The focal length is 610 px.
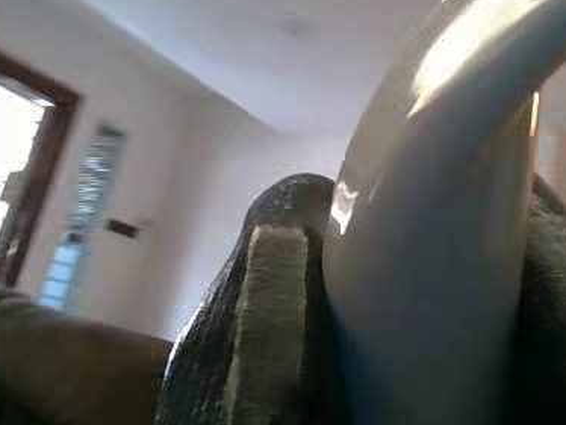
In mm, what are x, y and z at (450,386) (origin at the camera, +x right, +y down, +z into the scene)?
(18, 18, 64)

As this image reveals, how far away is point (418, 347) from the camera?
0.205 ft

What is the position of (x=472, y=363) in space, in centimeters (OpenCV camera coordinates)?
(2.0, 1.6, 6.4)

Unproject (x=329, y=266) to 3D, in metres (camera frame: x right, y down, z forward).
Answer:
(0.005, 0.006, 0.066)

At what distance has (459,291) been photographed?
6.0cm

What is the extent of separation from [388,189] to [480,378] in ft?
0.078

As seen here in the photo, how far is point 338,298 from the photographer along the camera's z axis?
6.4 centimetres

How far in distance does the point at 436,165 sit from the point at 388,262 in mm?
11

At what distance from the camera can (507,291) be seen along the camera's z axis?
0.061 metres

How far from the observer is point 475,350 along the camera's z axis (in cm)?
6.3

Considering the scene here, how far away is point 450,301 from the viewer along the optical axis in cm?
6.0

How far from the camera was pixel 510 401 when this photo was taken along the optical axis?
0.215 ft

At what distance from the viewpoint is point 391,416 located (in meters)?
0.066

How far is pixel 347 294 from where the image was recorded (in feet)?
0.207
